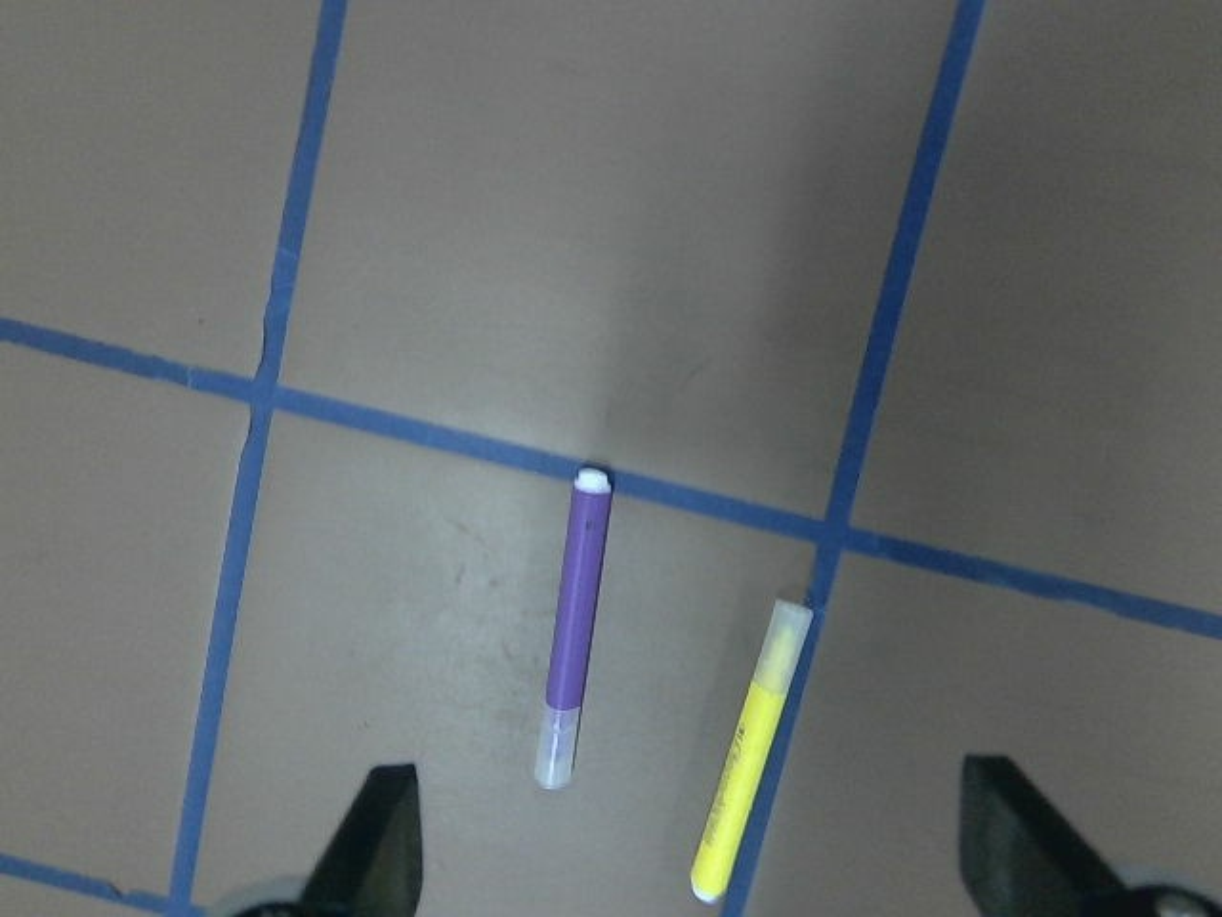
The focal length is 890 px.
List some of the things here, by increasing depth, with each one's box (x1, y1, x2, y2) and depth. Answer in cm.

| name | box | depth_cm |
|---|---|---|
| purple marker | [535, 468, 611, 789] | 35.6 |
| yellow marker | [691, 600, 813, 904] | 36.3 |

